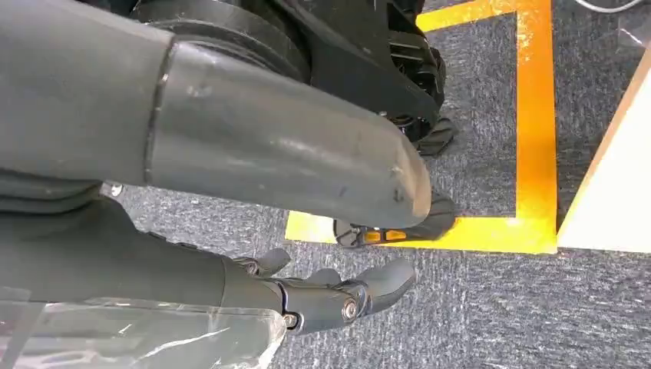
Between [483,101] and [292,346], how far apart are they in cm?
58.8

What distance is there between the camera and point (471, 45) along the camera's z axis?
68.4cm

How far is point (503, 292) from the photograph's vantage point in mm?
513

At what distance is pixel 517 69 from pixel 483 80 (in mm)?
61

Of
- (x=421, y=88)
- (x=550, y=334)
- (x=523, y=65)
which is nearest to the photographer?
(x=421, y=88)

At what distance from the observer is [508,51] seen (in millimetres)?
645

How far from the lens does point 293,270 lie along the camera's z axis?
26.77 inches

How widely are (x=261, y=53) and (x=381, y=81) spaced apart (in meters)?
0.102

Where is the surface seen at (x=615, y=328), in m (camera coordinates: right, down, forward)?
(0.391, 0.191, 0.445)

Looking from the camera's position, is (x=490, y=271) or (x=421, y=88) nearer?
(x=421, y=88)

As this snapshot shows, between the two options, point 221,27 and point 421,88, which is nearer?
point 221,27

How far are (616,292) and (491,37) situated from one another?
50.4 cm

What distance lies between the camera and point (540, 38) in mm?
624

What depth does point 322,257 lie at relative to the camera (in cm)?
66.5

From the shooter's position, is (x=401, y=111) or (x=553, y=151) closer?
(x=401, y=111)

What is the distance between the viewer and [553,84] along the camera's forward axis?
58.5 cm

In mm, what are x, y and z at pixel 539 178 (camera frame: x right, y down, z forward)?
(353, -14, 545)

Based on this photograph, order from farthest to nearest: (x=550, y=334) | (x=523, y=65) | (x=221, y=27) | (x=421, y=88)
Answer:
(x=523, y=65) > (x=550, y=334) > (x=421, y=88) > (x=221, y=27)

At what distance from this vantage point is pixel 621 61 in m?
0.545

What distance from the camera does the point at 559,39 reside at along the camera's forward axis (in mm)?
607

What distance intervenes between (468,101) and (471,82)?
45 mm

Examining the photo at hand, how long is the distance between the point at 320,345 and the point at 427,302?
0.689 feet

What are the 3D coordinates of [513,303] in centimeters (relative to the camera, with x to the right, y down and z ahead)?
(28.6, 17.7, 50.2)
